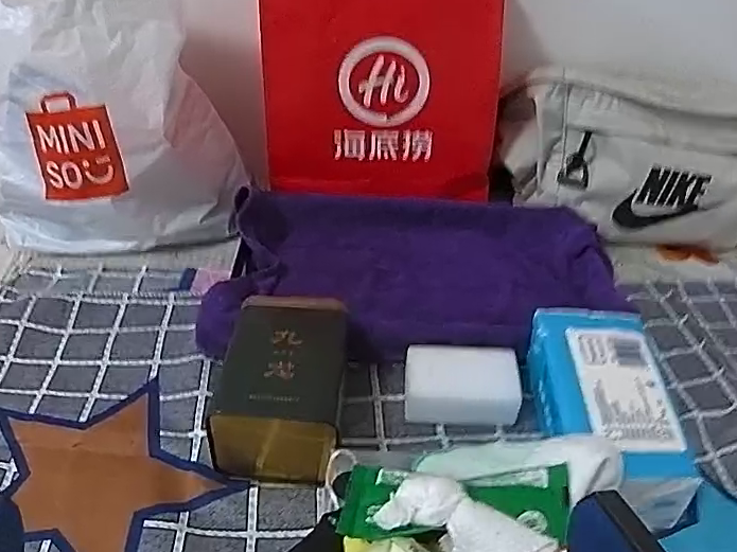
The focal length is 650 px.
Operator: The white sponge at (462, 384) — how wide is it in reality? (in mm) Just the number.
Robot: 57
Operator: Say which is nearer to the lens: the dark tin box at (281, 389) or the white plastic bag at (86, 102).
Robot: dark tin box
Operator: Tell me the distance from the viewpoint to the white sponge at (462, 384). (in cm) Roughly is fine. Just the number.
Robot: 44
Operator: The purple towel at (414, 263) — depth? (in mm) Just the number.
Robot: 609
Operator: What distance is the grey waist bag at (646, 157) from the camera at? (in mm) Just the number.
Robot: 593
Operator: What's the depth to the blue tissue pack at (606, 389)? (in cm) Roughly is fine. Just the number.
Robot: 39
